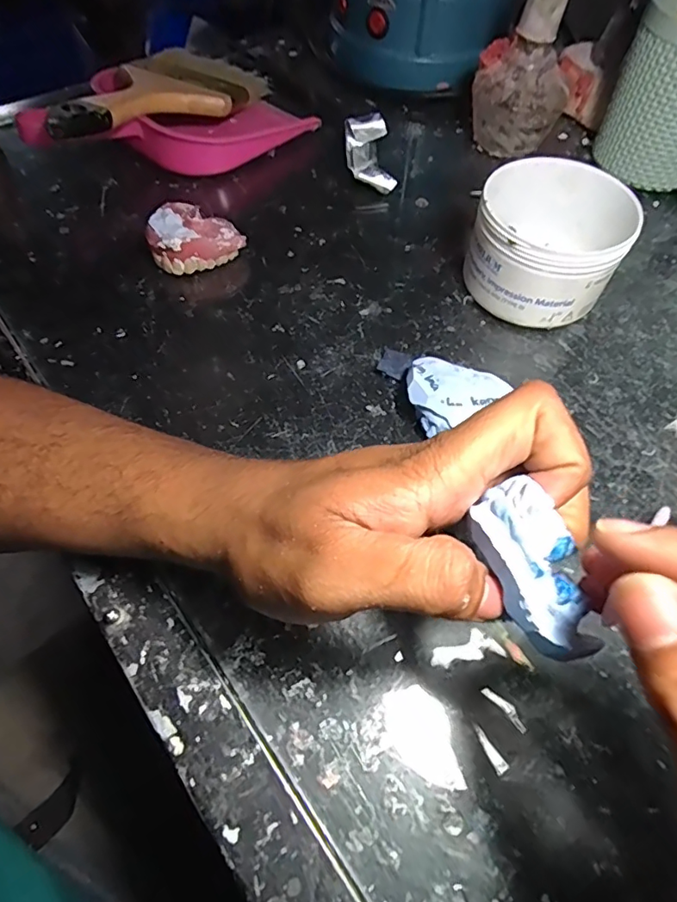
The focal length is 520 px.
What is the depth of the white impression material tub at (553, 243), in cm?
33.0
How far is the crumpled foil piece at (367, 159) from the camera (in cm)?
41.1
